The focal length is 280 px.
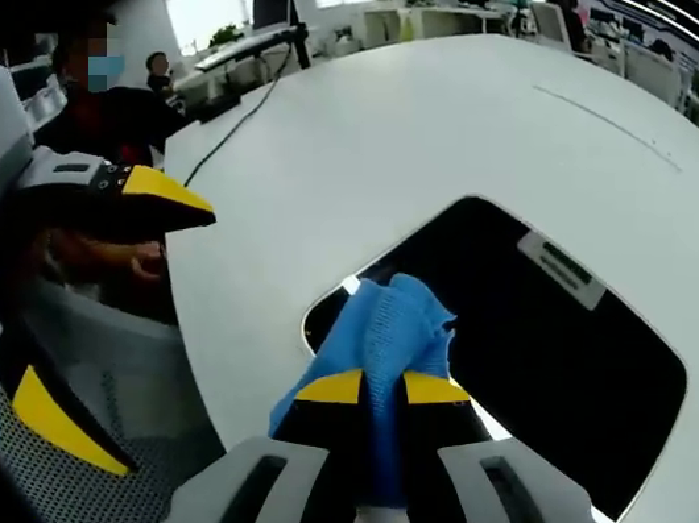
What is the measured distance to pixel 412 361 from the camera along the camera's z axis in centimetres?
11.1

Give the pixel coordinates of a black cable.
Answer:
(240, 123)

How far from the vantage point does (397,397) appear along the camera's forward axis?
0.321 ft

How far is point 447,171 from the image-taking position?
22.1 centimetres

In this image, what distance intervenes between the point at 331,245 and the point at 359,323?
84 mm

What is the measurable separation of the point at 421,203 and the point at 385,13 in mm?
4705

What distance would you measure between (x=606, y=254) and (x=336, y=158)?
0.256 metres

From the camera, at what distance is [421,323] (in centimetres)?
12.0

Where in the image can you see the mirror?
[563, 361]

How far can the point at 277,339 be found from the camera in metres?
0.162

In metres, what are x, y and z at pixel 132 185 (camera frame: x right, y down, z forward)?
(-0.097, -0.032, 0.093)

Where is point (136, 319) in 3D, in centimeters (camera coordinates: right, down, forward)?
(-16.7, 4.7, 16.8)

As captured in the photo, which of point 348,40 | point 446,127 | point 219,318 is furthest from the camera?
point 348,40

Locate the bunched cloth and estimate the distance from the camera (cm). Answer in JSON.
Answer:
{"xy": [389, 315], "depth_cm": 11.9}

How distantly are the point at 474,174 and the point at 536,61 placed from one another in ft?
2.008

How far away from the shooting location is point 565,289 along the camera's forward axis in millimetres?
133

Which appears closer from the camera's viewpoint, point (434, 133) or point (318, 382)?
point (318, 382)

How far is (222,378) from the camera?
0.498 feet

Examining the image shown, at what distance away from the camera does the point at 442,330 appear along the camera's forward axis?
0.410ft

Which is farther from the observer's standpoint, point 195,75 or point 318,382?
point 195,75
